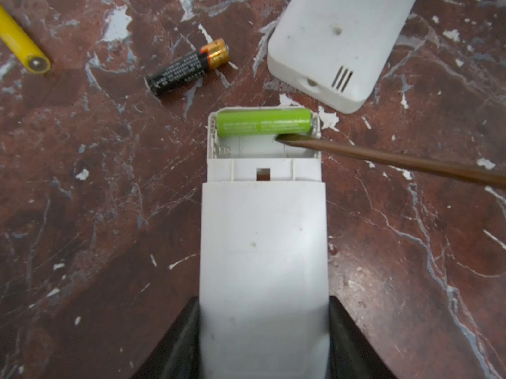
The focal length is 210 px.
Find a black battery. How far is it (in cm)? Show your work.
Position in the image: (187, 67)
Endpoints: (148, 88), (228, 48)
Size in the image = sqrt((228 - 148)^2 + (88 - 48)^2) = 89 px
True size ≈ 4.3 cm
Distance = focal length * true size / size in the image = 210 * 4.3 / 89 = 10.1 cm
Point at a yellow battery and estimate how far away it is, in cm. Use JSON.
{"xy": [13, 38], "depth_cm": 10.6}
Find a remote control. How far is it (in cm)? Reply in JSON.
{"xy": [263, 245], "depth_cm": 8.5}
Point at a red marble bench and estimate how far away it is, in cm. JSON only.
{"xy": [95, 213], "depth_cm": 10.5}
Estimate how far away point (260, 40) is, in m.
0.11
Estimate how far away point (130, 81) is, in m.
0.11
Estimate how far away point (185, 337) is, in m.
0.07
